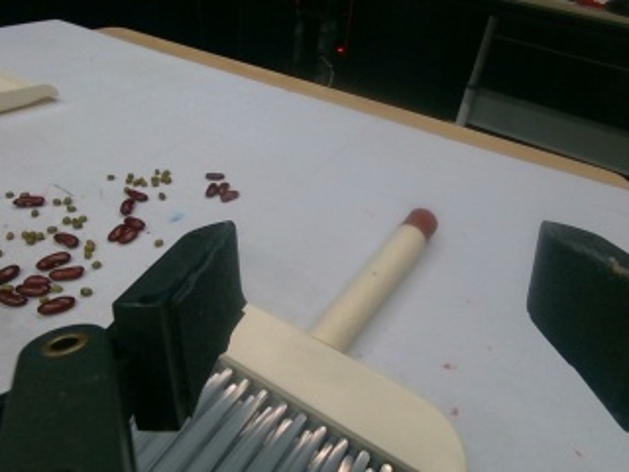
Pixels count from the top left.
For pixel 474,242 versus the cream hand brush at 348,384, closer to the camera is the cream hand brush at 348,384.
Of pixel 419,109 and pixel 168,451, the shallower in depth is pixel 168,451.
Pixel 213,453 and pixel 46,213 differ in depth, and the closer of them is pixel 213,453.
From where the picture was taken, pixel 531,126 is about 1556 millimetres away.
